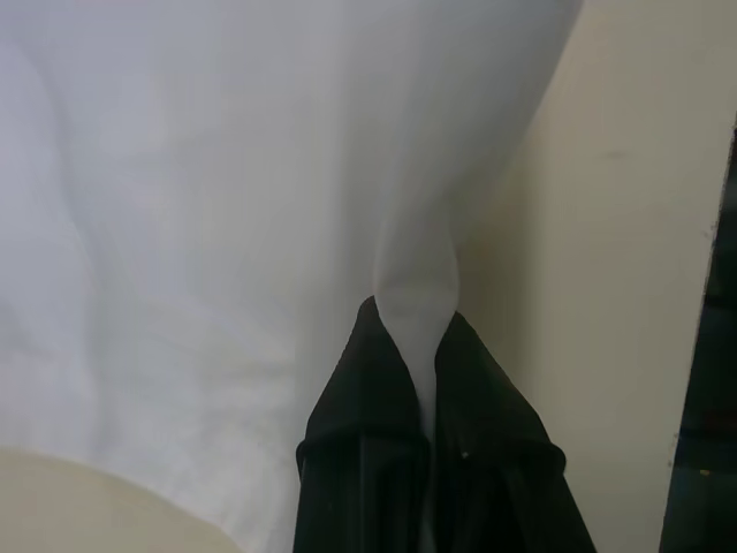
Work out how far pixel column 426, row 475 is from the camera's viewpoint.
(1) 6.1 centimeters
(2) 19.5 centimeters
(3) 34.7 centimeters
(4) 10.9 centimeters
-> (1)
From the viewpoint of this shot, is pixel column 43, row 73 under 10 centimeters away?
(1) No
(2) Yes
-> (1)
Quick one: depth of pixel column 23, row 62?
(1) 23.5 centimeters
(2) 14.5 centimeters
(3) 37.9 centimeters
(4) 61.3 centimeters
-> (2)
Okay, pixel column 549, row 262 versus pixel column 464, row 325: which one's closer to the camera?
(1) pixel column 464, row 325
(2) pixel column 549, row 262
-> (1)
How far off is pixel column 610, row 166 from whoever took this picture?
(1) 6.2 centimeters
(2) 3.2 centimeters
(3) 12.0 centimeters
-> (3)
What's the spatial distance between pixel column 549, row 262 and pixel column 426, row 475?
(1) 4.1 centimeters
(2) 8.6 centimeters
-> (2)
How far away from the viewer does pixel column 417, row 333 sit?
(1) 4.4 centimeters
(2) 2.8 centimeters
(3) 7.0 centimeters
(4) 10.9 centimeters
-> (3)
